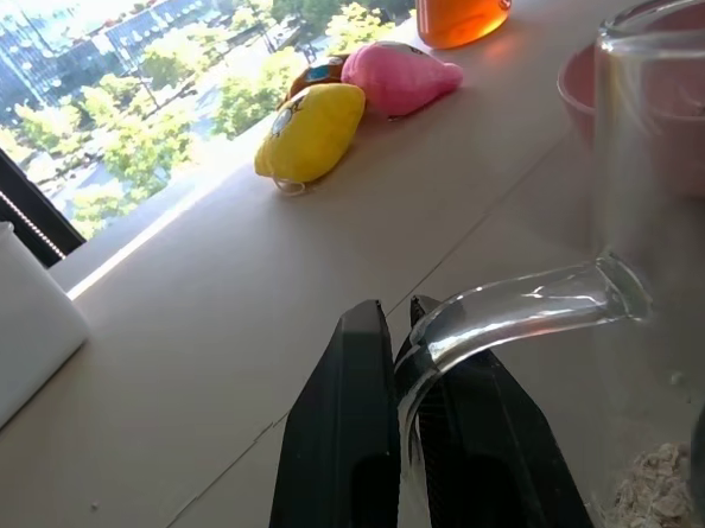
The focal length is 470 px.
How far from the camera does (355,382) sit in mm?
69

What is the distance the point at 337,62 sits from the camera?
1.407 feet

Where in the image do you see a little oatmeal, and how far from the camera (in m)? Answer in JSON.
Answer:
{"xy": [652, 509], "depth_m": 0.111}

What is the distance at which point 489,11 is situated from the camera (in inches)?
17.83

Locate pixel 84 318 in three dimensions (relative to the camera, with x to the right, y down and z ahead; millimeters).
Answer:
(-189, 39, 333)

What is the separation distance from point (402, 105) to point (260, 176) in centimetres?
13.8

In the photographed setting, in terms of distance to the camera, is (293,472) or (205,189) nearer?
(293,472)

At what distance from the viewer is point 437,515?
0.233 ft

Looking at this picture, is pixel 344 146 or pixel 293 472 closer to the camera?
pixel 293 472

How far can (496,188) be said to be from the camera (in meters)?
0.265

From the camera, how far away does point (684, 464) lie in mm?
114

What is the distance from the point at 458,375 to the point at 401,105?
35.1cm

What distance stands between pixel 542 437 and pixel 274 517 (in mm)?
37

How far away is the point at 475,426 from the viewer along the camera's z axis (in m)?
0.064

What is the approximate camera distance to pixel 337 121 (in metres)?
0.370

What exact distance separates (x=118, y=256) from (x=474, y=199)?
0.338 m

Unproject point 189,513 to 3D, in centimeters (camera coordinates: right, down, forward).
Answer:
(-6.3, 9.7, 18.2)

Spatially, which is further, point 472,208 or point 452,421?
point 472,208
